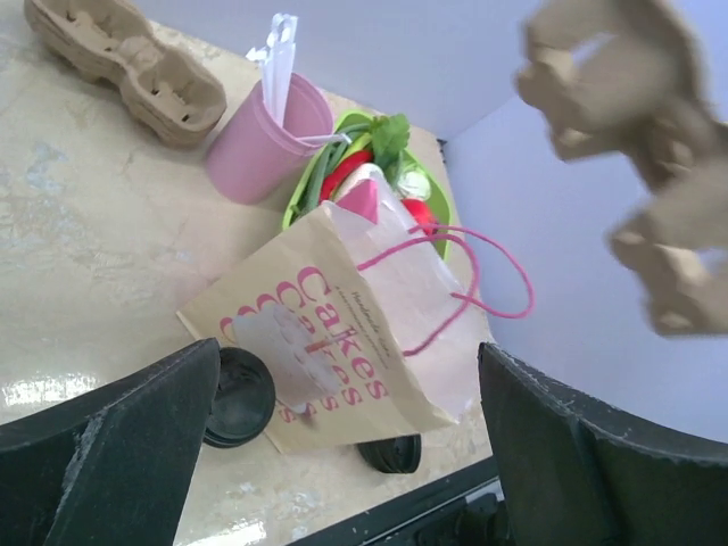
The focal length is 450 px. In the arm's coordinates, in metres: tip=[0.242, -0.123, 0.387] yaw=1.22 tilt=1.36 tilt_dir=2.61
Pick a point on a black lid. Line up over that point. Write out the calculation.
Black lid: at (243, 404)
Where the gripper would land: (97, 440)
Gap right in the picture ≈ 0.092 m
Gap up in the picture ≈ 0.029 m
Picture right, in the arm's axes = (cos(yaw), sin(yaw)) = (cos(1.22), sin(1.22)) = (0.344, 0.939)
Picture up, in the arm's axes = (-sin(yaw), cos(yaw)) = (-0.939, 0.344)
Move = gap right * picture right + gap up * picture up = 0.092 * (0.344, 0.939) + 0.029 * (-0.939, 0.344) = (0.004, 0.096) m
New position = tip + move = (0.242, -0.123) + (0.004, 0.096) = (0.246, -0.027) m
Length of the move = sqrt(0.004^2 + 0.096^2) = 0.096 m
Lined up to begin with (within 0.02 m)? 0.096 >= 0.02, so no
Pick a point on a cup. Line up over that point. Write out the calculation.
Cup: at (256, 154)
Where the gripper would land: (97, 440)
Gap right in the picture ≈ 0.076 m
Gap up in the picture ≈ 0.323 m
Picture right, in the arm's axes = (cos(yaw), sin(yaw)) = (cos(1.22), sin(1.22)) = (0.344, 0.939)
Picture up, in the arm's axes = (-sin(yaw), cos(yaw)) = (-0.939, 0.344)
Move = gap right * picture right + gap up * picture up = 0.076 * (0.344, 0.939) + 0.323 * (-0.939, 0.344) = (-0.277, 0.182) m
New position = tip + move = (0.242, -0.123) + (-0.277, 0.182) = (-0.035, 0.059) m
Length of the move = sqrt((-0.277)^2 + 0.182^2) = 0.331 m
Lined up to begin with (within 0.02 m)? 0.331 >= 0.02, so no
